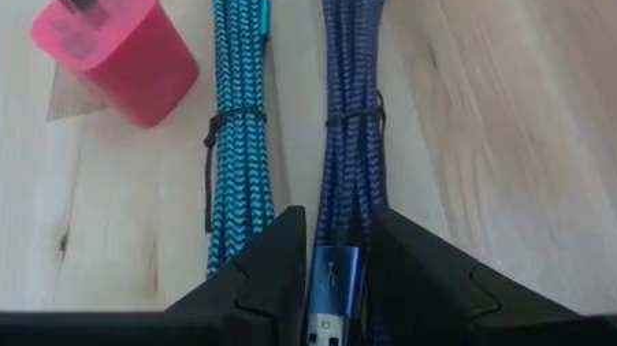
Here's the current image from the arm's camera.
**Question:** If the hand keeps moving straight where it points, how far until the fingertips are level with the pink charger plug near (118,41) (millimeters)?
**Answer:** Around 32 mm to go.

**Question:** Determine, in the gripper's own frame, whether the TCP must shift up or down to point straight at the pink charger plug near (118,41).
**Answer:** Move the gripper up.

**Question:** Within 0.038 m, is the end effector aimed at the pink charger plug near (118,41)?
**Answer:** no

